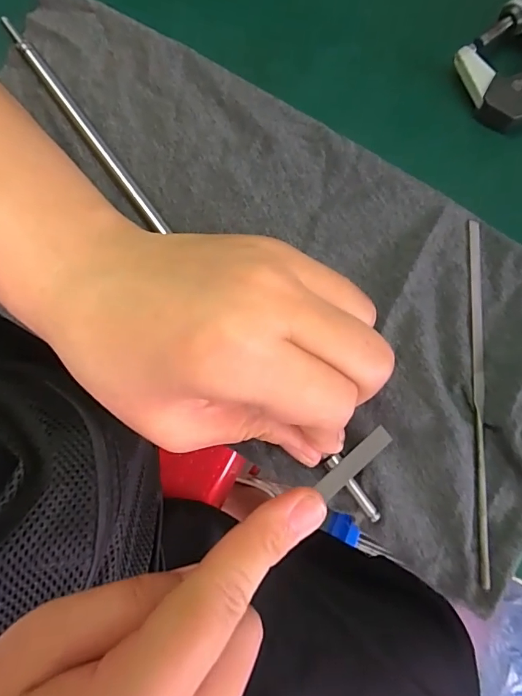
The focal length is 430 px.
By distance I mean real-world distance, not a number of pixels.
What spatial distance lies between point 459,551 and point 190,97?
0.728 feet

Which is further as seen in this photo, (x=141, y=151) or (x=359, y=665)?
(x=359, y=665)

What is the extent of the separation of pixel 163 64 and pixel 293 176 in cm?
8.9

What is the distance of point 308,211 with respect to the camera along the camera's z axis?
18.5 cm

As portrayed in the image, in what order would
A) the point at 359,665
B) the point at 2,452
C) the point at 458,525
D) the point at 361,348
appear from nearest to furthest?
the point at 361,348
the point at 458,525
the point at 2,452
the point at 359,665

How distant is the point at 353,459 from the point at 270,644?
280mm

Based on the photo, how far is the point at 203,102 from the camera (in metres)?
0.196

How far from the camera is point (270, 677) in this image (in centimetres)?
35.7

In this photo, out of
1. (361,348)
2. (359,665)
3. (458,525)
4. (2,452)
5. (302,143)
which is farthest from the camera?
(359,665)

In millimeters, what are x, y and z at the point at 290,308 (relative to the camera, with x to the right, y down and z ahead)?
(9, -12, 122)

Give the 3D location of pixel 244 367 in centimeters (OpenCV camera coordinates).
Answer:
(-0.4, 0.4, 11.6)

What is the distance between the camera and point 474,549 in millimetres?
160

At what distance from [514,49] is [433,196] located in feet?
0.350

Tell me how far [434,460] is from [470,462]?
0.013 metres

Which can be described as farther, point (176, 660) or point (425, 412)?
point (425, 412)

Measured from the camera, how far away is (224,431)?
154mm

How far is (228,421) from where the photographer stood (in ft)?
0.501

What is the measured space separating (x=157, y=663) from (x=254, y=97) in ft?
0.695

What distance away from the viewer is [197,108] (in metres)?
0.195

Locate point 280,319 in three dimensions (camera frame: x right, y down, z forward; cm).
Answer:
(0.6, -0.9, 12.1)

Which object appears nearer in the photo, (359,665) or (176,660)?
(176,660)

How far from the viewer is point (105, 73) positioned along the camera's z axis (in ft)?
0.664

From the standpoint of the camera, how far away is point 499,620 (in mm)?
551
